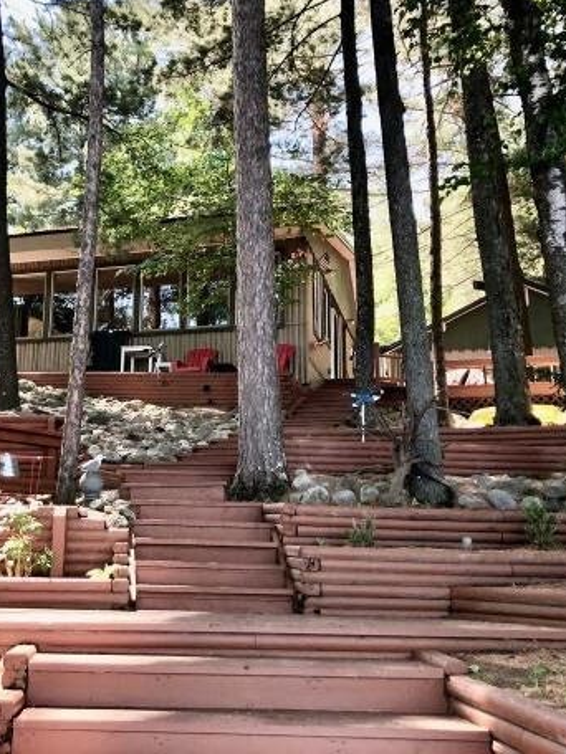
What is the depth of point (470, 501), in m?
6.62
